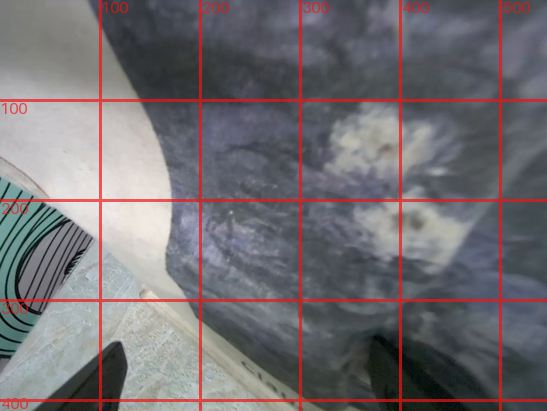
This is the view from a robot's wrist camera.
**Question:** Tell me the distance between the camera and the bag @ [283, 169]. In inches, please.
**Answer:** The camera is 2.6 inches from the bag @ [283, 169].

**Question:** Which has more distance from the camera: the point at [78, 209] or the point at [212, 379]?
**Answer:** The farther one is the point at [212, 379].

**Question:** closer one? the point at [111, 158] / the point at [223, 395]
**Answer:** The point at [111, 158] is closer.

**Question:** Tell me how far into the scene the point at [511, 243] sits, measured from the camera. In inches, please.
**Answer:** Around 2.4 inches.

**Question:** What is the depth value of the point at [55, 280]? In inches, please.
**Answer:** Its depth is about 11.1 inches.

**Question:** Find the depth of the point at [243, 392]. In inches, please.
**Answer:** Around 7.5 inches.

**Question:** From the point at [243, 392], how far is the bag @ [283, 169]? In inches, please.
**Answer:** My estimate is 7.4 inches.

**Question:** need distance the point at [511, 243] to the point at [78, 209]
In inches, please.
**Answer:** My estimate is 6.2 inches.

